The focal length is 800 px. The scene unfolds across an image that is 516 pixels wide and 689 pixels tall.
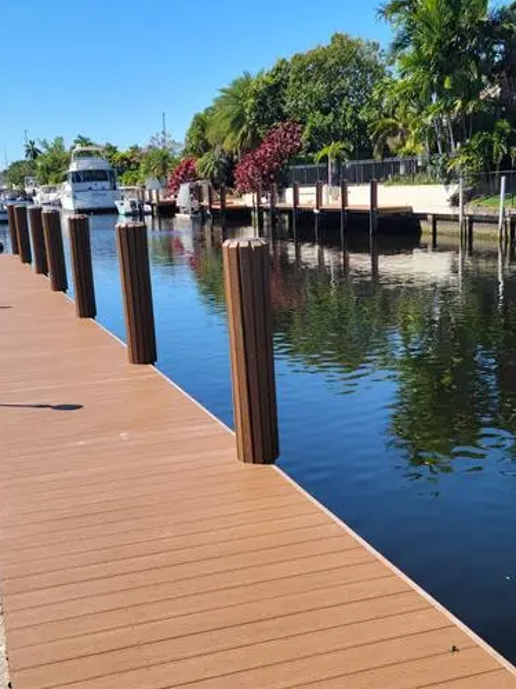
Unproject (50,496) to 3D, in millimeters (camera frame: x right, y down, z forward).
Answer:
(-1342, 981, 5154)

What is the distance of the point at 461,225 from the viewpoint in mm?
28886

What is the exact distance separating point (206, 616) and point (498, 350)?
10.1 m

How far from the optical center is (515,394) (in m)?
10.3

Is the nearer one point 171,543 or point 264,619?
point 264,619

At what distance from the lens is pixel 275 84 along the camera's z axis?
51.5 meters

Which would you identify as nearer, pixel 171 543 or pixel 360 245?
pixel 171 543

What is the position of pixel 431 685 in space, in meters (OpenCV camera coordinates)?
(0.67, 1.32, 3.10)

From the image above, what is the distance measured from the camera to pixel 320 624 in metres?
3.54

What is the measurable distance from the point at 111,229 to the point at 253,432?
41.1 m

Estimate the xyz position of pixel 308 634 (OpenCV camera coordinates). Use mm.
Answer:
(217, 1255, 3460)

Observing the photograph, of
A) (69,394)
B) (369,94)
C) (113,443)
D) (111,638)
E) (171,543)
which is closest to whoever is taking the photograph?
(111,638)

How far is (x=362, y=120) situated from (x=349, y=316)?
3133 centimetres

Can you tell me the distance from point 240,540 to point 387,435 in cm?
461

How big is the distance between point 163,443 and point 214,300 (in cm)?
1331

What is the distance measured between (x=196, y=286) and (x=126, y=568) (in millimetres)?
18287

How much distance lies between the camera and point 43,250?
1791 cm

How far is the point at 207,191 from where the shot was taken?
5343 centimetres

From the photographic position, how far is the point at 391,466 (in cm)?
793

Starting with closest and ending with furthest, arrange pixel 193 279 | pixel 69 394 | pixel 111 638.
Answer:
pixel 111 638 < pixel 69 394 < pixel 193 279

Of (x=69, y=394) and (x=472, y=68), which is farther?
(x=472, y=68)

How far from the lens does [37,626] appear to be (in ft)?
11.7

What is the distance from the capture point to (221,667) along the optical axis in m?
3.23
